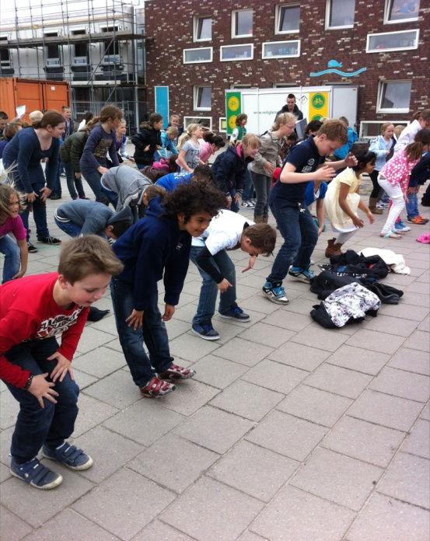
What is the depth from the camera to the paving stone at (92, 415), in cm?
316.4
